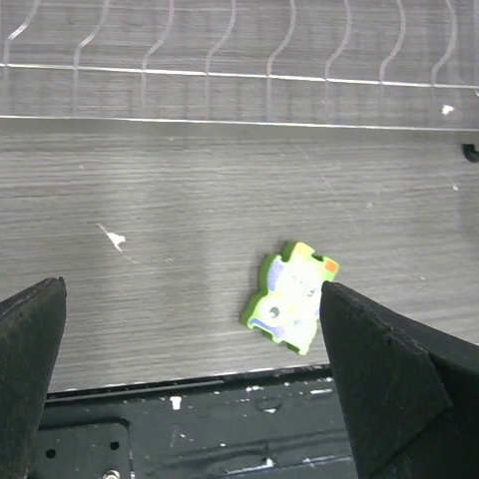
is the little green toy block seen at <281, 311> more right than the gripper fingers
yes

Measured only along the gripper's pointing direction, how far away from the fingertips is the little green toy block seen at <281, 311>?
7 centimetres

